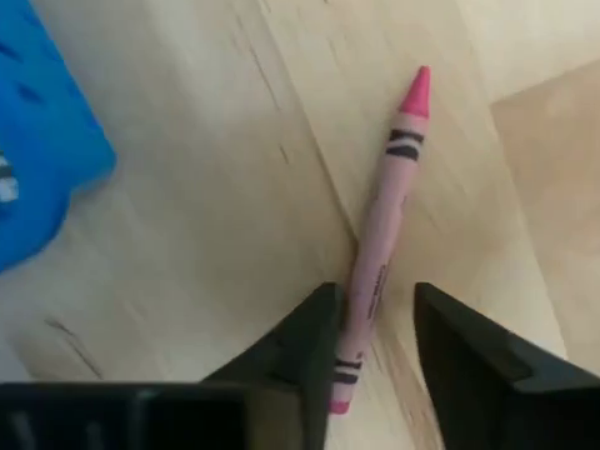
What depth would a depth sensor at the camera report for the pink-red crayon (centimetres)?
Looks like 10.1 cm.
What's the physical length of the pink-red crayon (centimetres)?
Around 9.4 cm, longest side.
